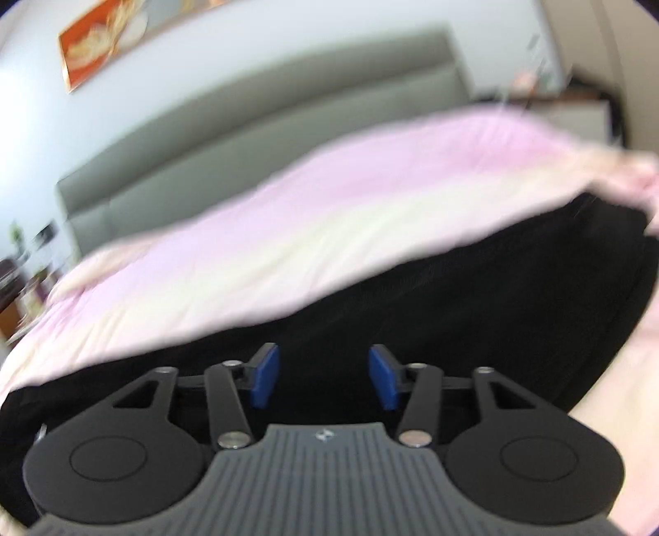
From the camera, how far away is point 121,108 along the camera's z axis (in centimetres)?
104.8

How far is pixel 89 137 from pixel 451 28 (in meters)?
1.850

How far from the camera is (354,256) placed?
16.74 inches

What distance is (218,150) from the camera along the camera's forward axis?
1.045m

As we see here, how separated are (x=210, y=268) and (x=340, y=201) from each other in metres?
0.303

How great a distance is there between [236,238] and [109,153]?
1.010 metres

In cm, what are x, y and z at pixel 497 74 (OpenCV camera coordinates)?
(84.3, -101.8, 112.0)

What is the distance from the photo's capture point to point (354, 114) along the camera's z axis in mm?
1012

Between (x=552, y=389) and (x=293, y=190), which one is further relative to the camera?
(x=293, y=190)

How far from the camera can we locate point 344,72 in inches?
39.05

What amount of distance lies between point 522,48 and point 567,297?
169.1 cm

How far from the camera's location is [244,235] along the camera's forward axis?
2.082ft

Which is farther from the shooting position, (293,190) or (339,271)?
(293,190)

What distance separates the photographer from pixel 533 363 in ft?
0.651

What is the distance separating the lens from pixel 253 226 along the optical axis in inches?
25.94

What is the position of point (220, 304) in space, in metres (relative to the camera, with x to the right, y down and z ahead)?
(-0.160, 0.039, 0.432)

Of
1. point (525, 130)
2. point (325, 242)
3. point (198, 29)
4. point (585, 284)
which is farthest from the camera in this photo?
point (198, 29)

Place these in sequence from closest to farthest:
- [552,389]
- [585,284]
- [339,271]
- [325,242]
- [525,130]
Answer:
[552,389], [585,284], [339,271], [325,242], [525,130]

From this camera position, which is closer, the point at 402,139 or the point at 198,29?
the point at 402,139

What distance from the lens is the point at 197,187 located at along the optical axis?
1.060 metres

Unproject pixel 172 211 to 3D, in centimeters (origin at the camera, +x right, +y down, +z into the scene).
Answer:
(-61.0, -25.8, 107.2)

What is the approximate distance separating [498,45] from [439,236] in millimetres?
1485

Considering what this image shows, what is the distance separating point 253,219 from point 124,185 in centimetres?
85.7
